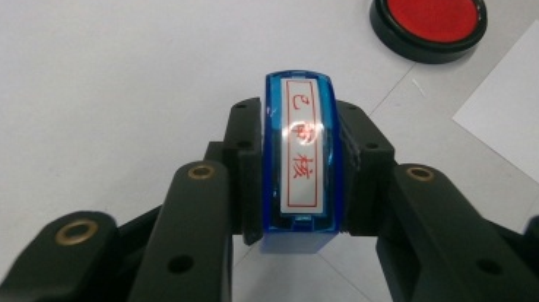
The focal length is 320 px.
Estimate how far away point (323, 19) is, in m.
0.200
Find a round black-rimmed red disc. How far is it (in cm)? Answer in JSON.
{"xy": [427, 13], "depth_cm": 18.9}
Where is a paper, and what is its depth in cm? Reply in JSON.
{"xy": [520, 113], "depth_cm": 18.0}
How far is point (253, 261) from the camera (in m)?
0.144
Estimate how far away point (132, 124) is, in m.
0.167
